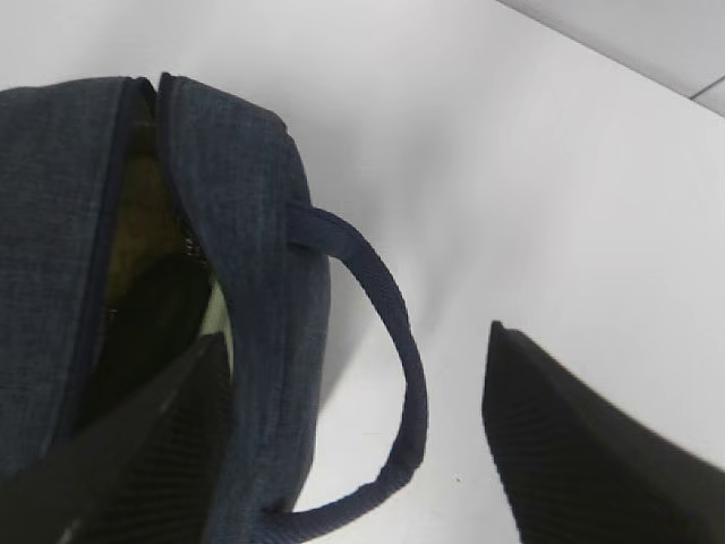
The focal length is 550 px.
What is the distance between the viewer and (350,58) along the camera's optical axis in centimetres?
38.8

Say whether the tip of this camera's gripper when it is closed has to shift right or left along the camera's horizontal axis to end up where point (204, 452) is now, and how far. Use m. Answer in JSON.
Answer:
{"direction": "left", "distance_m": 0.028}

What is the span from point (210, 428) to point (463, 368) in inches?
11.49

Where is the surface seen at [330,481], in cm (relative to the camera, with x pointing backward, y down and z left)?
(-36.0, 14.8, 2.3)

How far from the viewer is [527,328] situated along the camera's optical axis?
0.38 m

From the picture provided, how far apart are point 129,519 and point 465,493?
33.7 centimetres

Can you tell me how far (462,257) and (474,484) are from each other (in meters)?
0.15

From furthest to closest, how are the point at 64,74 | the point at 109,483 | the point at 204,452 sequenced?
the point at 64,74 > the point at 204,452 > the point at 109,483

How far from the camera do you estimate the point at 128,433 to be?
0.260ft

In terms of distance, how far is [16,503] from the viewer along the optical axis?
0.205 ft

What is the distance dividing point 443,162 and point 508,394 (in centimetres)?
29.6

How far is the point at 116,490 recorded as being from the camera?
6.6cm

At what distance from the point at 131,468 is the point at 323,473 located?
312 mm

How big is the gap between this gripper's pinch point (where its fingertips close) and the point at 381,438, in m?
0.26

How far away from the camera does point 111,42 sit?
377mm

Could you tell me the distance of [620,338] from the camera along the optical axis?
1.257 ft

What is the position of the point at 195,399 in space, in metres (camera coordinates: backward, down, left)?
(-0.094, 0.025, 0.029)

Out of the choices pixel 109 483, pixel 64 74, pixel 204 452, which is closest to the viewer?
pixel 109 483

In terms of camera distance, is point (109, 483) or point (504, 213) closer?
point (109, 483)

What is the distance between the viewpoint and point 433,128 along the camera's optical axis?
15.27 inches

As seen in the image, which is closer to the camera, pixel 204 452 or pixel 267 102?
pixel 204 452

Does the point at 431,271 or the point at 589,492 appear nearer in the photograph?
the point at 589,492

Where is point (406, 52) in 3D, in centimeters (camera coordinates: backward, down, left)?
(-39.1, -13.9, -2.8)

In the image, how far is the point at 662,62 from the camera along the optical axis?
15.43 inches

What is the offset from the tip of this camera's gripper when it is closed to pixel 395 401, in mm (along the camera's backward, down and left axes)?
(-248, 74, -21)

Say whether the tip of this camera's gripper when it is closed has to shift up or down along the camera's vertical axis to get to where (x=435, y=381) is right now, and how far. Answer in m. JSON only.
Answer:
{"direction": "down", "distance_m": 0.061}

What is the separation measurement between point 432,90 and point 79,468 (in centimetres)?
35.8
